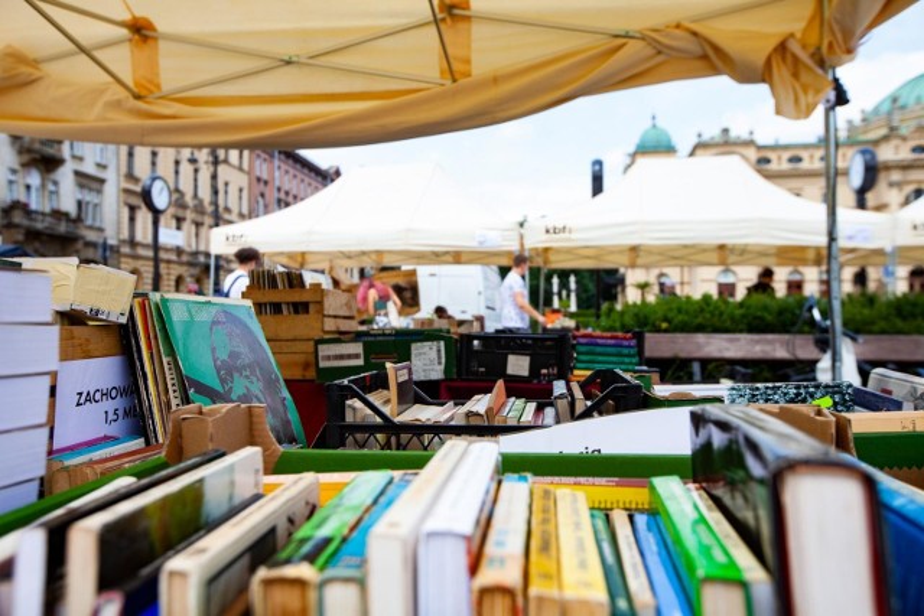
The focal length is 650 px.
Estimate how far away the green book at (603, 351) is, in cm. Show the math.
Endpoints: (575, 349), (638, 351)
True size: about 39.4 cm
Size in the image = sqrt((638 - 575)^2 + (351 - 349)^2) = 63 px
Distance = focal length * true size / size in the image = 650 * 39.4 / 63 = 406.5 cm
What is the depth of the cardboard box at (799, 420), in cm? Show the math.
Endpoints: (750, 404), (835, 446)
True size: about 17.4 cm
Size in the image = sqrt((835 - 750)^2 + (446 - 404)^2) = 95 px
Distance = focal length * true size / size in the image = 650 * 17.4 / 95 = 119.1 cm
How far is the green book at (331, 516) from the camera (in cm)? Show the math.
Endpoints: (268, 566), (392, 474)
True size: about 19.2 cm
Size in the image = sqrt((392 - 268)^2 + (566 - 474)^2) = 154 px
Distance = focal length * true size / size in the image = 650 * 19.2 / 154 = 81.0 cm
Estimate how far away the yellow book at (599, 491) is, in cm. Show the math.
Endpoints: (535, 483), (648, 487)
True size: about 19.9 cm
Size in the image = sqrt((648 - 535)^2 + (487 - 483)^2) = 113 px
Distance = focal length * true size / size in the image = 650 * 19.9 / 113 = 114.5 cm
